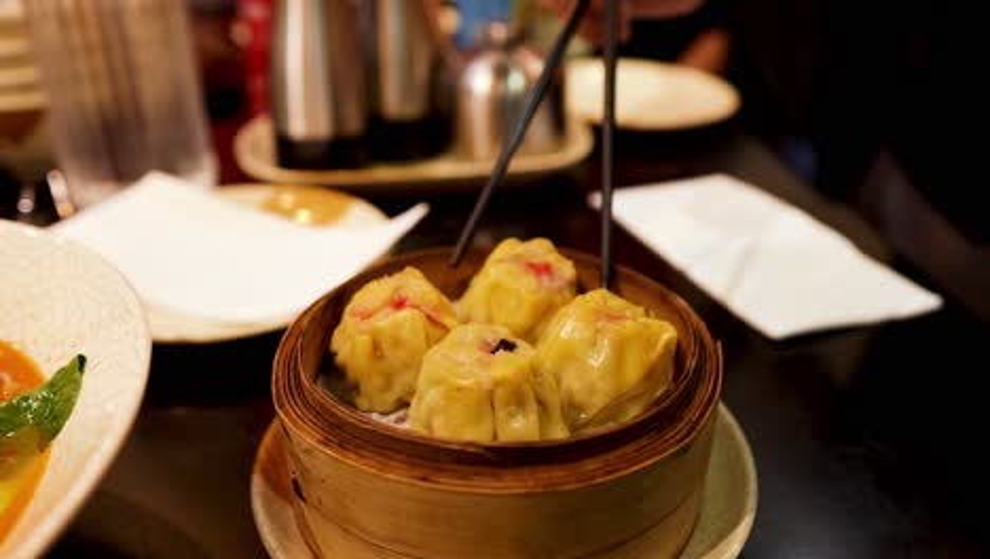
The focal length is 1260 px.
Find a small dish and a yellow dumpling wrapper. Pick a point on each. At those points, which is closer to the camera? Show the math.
Small dish: at (405, 172), depth ≈ 69.4 cm
Yellow dumpling wrapper: at (485, 390), depth ≈ 41.8 cm
Depths: 41.8 < 69.4
Closer: yellow dumpling wrapper
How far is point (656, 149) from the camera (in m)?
0.76
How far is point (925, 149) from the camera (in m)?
0.80
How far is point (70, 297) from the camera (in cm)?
43.0
